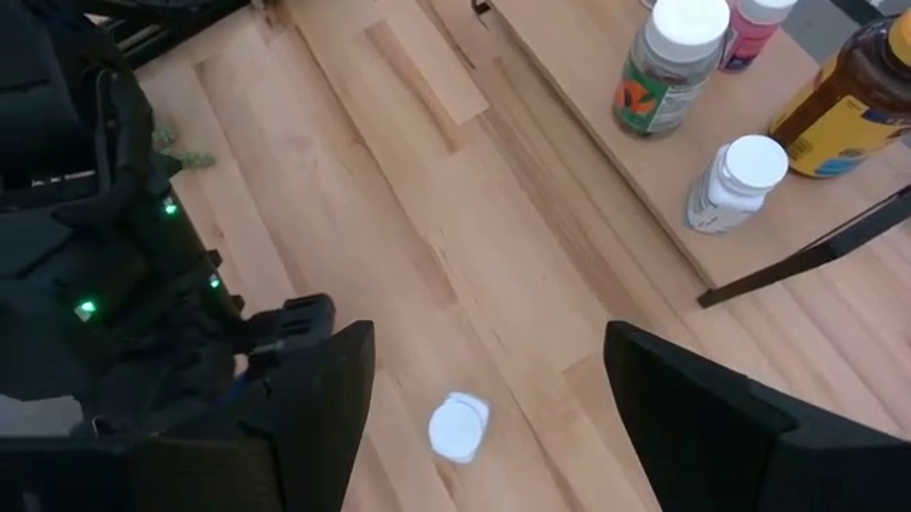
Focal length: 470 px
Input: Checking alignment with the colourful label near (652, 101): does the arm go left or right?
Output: right
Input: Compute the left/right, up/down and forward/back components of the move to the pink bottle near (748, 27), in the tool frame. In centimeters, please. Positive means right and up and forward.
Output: +22.8, +10.0, +31.6
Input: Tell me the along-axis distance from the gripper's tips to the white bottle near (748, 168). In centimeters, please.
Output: 21.6
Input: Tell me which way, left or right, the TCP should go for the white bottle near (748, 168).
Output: right
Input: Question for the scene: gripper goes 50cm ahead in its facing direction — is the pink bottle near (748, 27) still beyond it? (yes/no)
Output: no
